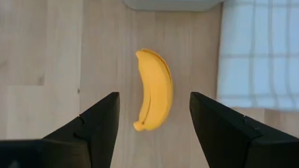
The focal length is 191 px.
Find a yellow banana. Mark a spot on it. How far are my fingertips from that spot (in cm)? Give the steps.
Where the fingertips would meet: at (156, 102), depth ≈ 11.0 cm
Yellow banana: at (155, 89), depth ≈ 21.0 cm
Ahead = object depth - fingertip depth = 21.0 - 11.0 = 10.0 cm
Right of the fingertips ≈ 0.7 cm
Down from the fingertips ≈ 0.3 cm
Straight-line distance = √(ahead² + right² + down²) = √(10.0² + 0.7² + 0.3²) = 10.0 cm
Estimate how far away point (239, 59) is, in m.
0.223
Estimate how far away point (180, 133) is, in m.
0.237
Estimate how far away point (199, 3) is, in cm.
20.3
